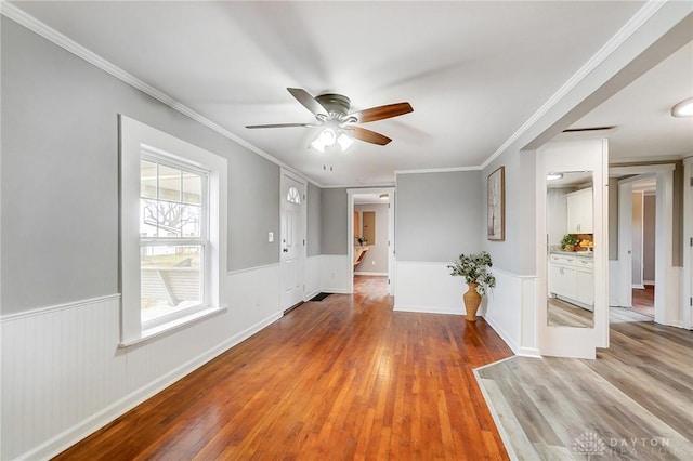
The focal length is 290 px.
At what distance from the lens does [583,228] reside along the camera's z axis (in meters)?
3.07

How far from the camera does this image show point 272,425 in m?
1.94

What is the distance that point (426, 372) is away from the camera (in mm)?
2684

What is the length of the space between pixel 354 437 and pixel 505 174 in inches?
127

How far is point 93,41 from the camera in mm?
1695

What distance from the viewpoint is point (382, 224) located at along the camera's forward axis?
30.7 feet

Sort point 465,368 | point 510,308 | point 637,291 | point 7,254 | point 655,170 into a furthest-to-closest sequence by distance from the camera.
point 637,291 > point 655,170 > point 510,308 > point 465,368 > point 7,254

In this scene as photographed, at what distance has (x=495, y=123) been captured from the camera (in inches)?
112

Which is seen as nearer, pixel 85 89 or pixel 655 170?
pixel 85 89

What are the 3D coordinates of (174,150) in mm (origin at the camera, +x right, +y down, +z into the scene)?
(-1444, -670, 2469)

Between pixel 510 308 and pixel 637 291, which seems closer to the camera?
pixel 510 308

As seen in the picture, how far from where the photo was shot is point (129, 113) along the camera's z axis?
210cm

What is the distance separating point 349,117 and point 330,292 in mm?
4702

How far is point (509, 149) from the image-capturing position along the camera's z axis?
3396 millimetres

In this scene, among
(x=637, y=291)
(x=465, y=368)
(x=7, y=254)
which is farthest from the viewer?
(x=637, y=291)

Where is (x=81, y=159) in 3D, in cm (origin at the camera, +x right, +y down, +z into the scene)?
(-162, -43, 180)

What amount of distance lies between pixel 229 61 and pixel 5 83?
3.54 ft

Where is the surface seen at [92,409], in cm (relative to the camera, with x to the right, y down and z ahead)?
(-160, 113, 185)

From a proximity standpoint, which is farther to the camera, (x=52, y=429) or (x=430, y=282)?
(x=430, y=282)

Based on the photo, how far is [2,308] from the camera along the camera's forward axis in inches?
56.7

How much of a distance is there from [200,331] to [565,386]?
10.7 ft

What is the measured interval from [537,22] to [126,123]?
2.59 metres

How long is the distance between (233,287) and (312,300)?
2580mm
